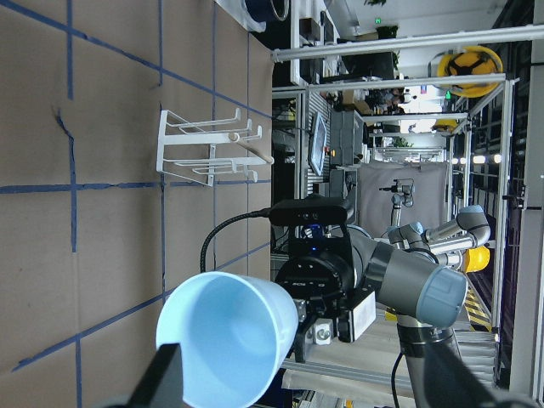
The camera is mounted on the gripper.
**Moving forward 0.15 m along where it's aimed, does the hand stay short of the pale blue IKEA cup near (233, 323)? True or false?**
False.

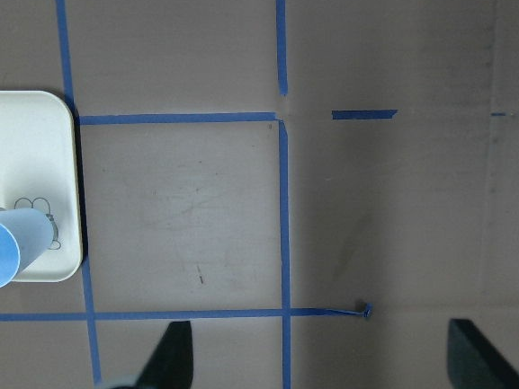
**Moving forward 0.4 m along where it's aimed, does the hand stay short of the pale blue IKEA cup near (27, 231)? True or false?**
False.

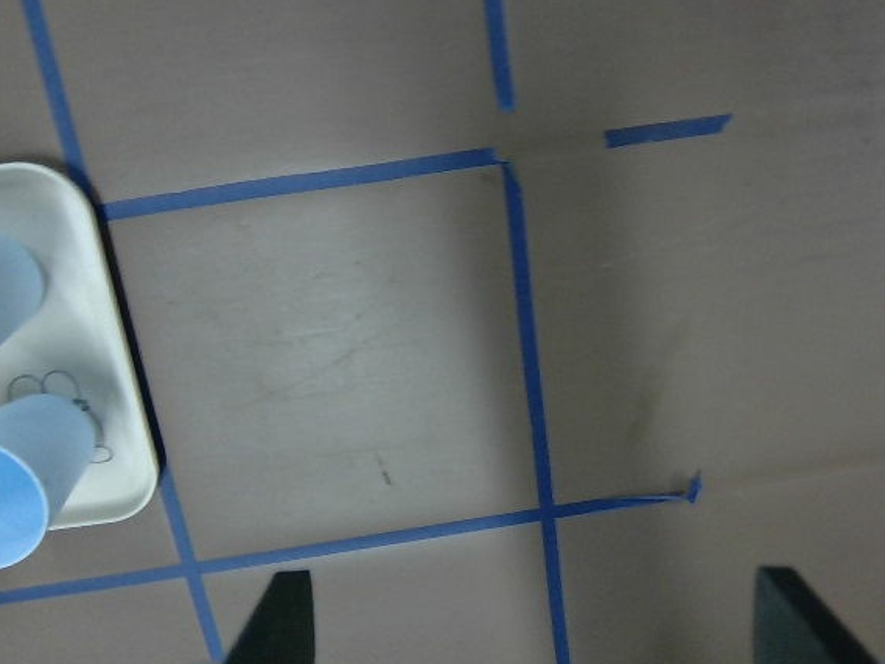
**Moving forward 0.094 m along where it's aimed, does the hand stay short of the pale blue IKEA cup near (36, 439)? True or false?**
True.

